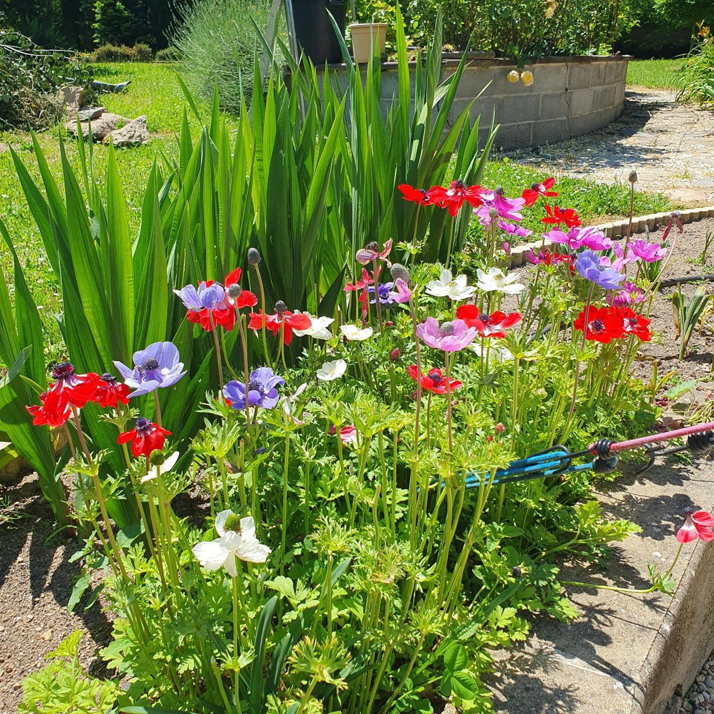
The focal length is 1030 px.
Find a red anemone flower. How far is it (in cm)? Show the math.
Pixel: (225, 305)
Edge pixels: (200, 325), (242, 289)
Span in the image = sqrt((242 - 200)^2 + (325 - 289)^2) = 55 px
Real span ≈ 6.2 cm
Depth = focal length * real span / span in the image = 1030 * 6.2 / 55 = 116.1 cm
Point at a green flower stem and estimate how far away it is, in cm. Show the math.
Pixel: (284, 504)
Edge pixels: (281, 574), (287, 430)
Span in the image = sqrt((287 - 281)^2 + (574 - 430)^2) = 144 px
Real span ≈ 16.4 cm
Depth = focal length * real span / span in the image = 1030 * 16.4 / 144 = 117.3 cm
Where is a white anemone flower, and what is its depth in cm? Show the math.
Pixel: (231, 544)
Edge pixels: (197, 558), (255, 533)
Span in the image = sqrt((255 - 197)^2 + (558 - 533)^2) = 63 px
Real span ≈ 5.8 cm
Depth = focal length * real span / span in the image = 1030 * 5.8 / 63 = 94.8 cm
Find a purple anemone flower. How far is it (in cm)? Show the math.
Pixel: (152, 368)
Edge pixels: (124, 381), (178, 356)
Span in the image = sqrt((178 - 124)^2 + (381 - 356)^2) = 60 px
Real span ≈ 6.2 cm
Depth = focal length * real span / span in the image = 1030 * 6.2 / 60 = 106.4 cm
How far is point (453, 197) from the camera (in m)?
1.48
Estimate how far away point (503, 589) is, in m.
1.27
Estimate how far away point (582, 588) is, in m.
1.34
